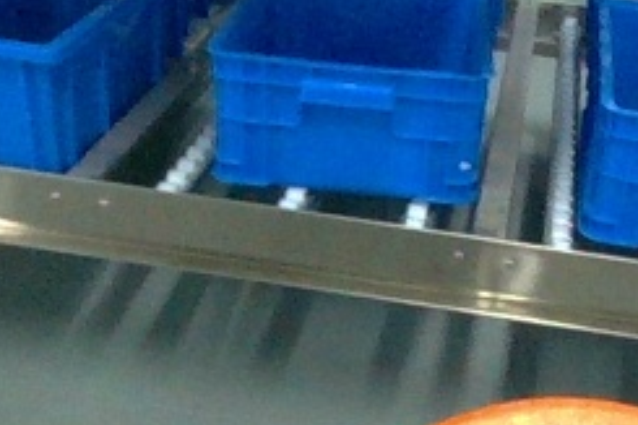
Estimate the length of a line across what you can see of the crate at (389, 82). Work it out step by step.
Real span ≈ 30.6 cm
Opposite edges: (215, 67), (488, 92)
Span in pixels = sqrt((488 - 215)^2 + (92 - 67)^2) = 274 px
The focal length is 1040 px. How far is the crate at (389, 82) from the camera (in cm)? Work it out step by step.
Depth = focal length * real span / span in pixels = 1040 * 30.6 / 274 = 116.1 cm
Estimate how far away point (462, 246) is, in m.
1.16
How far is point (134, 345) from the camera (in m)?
1.53
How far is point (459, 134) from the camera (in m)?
1.20
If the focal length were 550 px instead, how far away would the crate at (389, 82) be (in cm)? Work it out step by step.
Depth = focal length * real span / span in pixels = 550 * 30.6 / 274 = 61.4 cm
